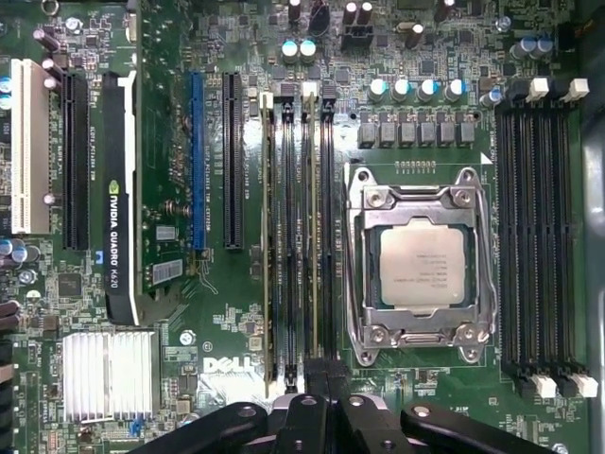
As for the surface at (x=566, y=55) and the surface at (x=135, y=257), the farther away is the surface at (x=566, y=55).
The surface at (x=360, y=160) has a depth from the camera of 0.20 meters.
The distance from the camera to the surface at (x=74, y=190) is 0.19 meters.
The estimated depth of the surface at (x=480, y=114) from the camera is 0.20 meters.
